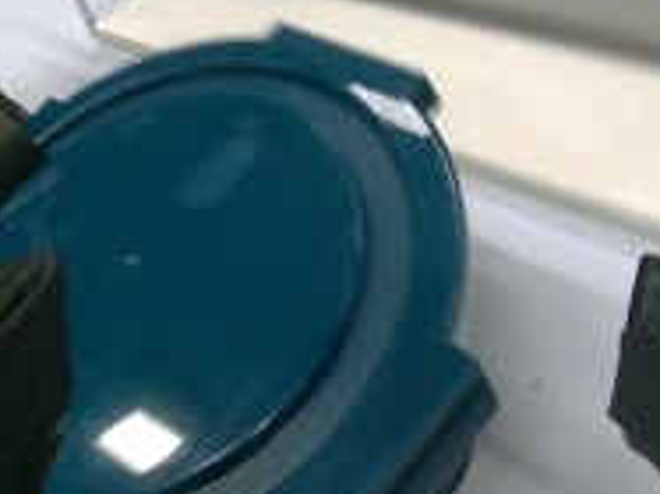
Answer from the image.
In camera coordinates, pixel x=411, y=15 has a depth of 35 centimeters.
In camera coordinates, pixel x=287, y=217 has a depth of 18 centimeters.
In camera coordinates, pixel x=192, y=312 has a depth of 17 centimeters.
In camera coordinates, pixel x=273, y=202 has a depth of 18 centimeters.
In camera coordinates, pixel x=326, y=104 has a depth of 20 centimeters.
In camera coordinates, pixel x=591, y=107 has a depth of 29 centimeters.
